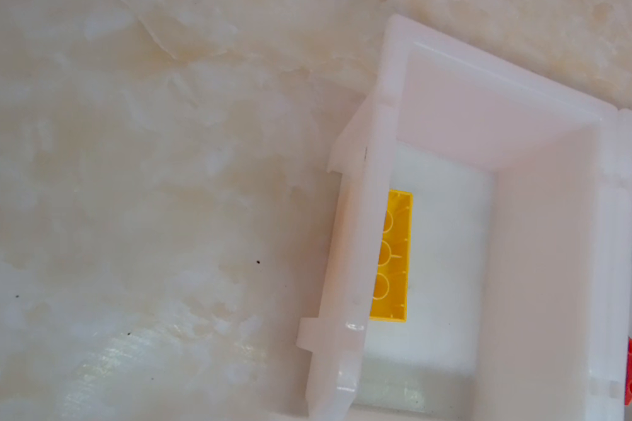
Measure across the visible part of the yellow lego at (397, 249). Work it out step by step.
Actual span ≈ 6.5 cm
Edge pixels: (387, 321), (406, 192)
Span in pixels = √((406 − 387)² + (321 − 192)²) = 130 px
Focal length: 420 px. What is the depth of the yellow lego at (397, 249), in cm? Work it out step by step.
Depth = focal length × actual span ÷ span in pixels = 420 × 6.5 ÷ 130 = 21.0 cm
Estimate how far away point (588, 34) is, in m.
0.31
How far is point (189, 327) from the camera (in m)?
0.21
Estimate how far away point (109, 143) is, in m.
0.21
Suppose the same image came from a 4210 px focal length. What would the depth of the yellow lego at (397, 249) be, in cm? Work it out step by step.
Depth = focal length × actual span ÷ span in pixels = 4210 × 6.5 ÷ 130 = 210.5 cm
